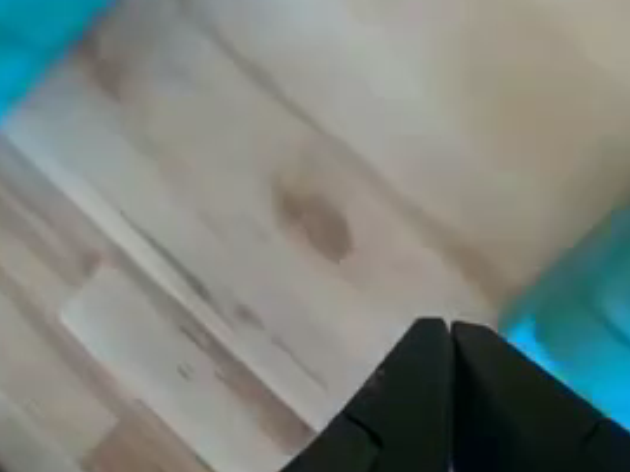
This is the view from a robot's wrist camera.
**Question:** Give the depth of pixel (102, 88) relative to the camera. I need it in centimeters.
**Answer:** It's roughly 31.8 cm from the lens.

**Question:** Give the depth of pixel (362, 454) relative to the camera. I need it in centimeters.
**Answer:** It's roughly 6.6 cm from the lens.

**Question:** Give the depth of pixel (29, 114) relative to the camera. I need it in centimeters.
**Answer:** It's roughly 32.7 cm from the lens.

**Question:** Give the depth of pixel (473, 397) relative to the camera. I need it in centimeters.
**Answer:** It's roughly 8.3 cm from the lens.

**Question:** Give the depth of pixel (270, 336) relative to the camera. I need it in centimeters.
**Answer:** It's roughly 31.4 cm from the lens.

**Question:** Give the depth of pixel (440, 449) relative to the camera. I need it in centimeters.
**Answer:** It's roughly 6.7 cm from the lens.

